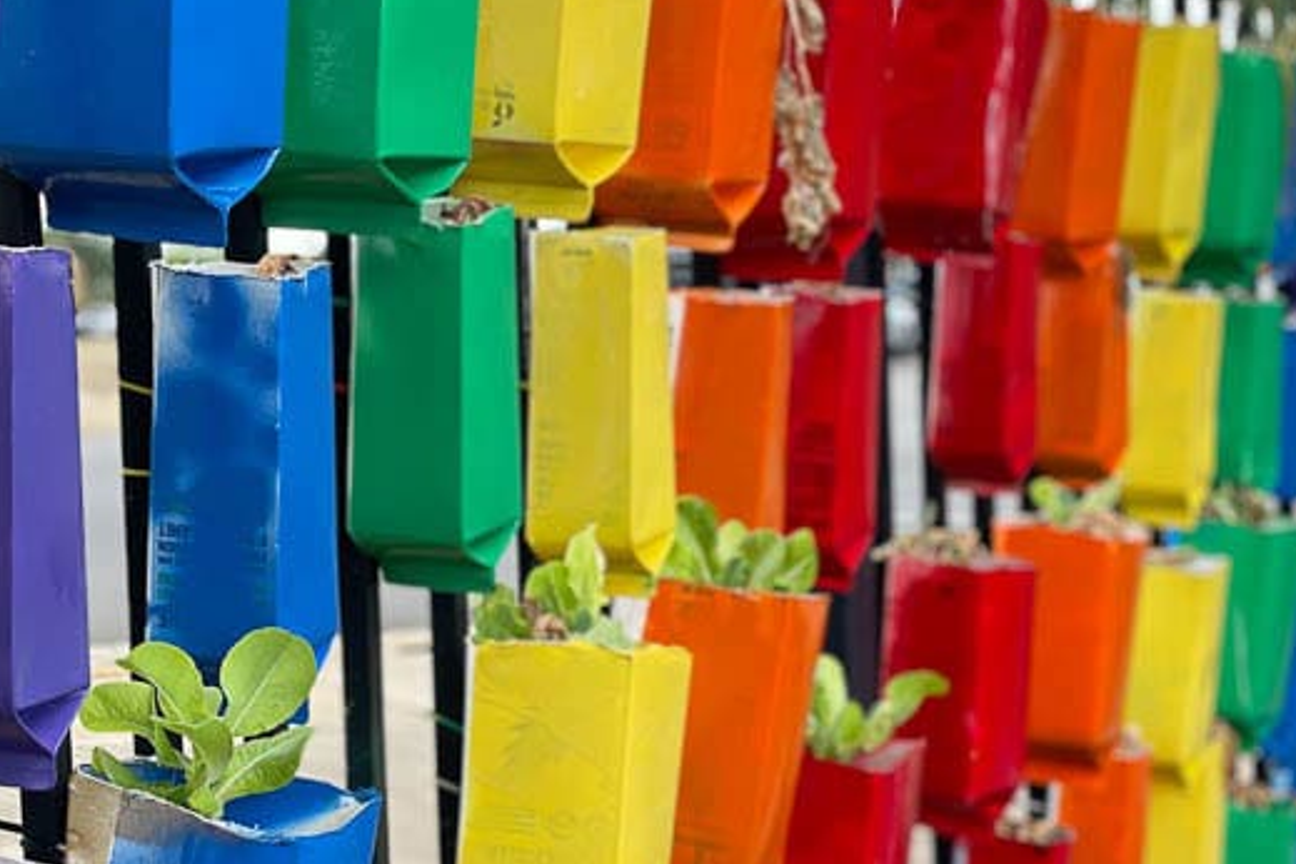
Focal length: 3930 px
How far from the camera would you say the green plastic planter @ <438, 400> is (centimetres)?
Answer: ~173.8 centimetres
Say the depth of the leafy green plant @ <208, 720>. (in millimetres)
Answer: ~1548 millimetres
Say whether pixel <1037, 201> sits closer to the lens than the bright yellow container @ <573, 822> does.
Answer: no
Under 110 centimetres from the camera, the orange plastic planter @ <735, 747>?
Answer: no
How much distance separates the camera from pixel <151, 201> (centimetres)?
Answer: ~155.5 centimetres
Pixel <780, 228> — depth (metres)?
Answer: ~1.994 metres
